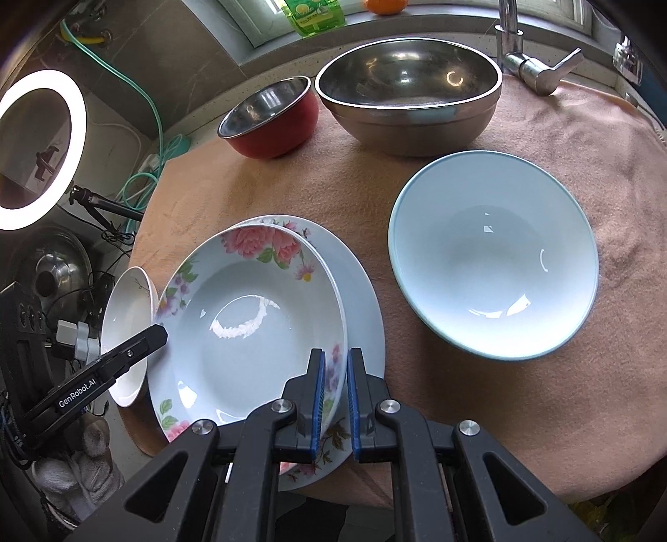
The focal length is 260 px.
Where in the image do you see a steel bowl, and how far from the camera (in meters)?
[408, 91], 0.171 meters

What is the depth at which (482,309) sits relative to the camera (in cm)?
12.3

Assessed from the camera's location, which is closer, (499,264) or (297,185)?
(499,264)

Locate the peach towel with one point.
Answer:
(563,396)

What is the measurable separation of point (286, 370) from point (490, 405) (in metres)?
0.130

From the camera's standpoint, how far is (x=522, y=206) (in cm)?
11.2

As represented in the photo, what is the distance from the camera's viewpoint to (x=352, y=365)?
10.3 cm

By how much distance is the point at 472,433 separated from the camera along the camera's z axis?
60 millimetres

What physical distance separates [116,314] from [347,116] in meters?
0.391

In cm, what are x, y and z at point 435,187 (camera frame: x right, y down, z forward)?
(5.4, -5.5, 12.3)

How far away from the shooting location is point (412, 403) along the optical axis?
5.52 inches

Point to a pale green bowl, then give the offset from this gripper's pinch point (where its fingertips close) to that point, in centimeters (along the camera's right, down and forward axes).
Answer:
[492, 253], offset (8.9, -5.7, -0.3)

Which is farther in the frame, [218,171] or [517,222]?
[218,171]

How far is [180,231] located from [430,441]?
0.331 meters

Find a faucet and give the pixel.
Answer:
(522, 58)

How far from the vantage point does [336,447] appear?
0.124 metres

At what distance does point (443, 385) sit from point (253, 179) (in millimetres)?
258

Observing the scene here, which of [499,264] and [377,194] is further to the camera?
[377,194]

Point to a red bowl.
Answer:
(271,116)

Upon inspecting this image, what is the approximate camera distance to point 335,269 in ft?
0.479

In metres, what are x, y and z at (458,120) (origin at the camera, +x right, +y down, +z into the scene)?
(0.075, -0.103, 0.118)

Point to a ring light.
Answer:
(42,146)

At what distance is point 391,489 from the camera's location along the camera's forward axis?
127 mm
